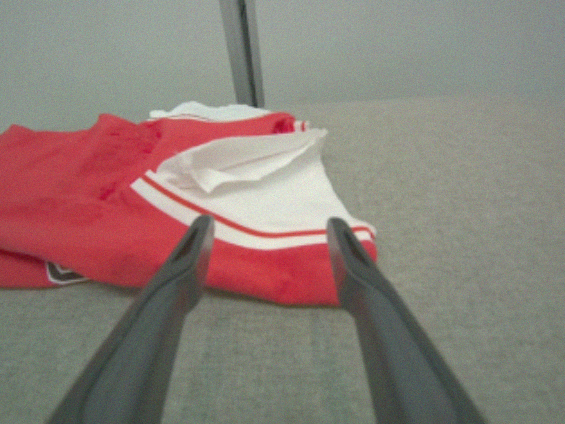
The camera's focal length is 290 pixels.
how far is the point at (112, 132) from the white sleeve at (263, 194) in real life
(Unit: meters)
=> about 0.16m
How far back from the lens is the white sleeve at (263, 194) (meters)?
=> about 0.19m
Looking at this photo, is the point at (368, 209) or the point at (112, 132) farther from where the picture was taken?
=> the point at (112, 132)
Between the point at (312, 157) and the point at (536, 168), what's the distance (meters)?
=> about 0.18m
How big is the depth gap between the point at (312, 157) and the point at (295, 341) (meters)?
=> about 0.09m
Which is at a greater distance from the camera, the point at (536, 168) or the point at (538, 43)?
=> the point at (538, 43)
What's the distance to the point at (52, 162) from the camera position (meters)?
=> about 0.25m
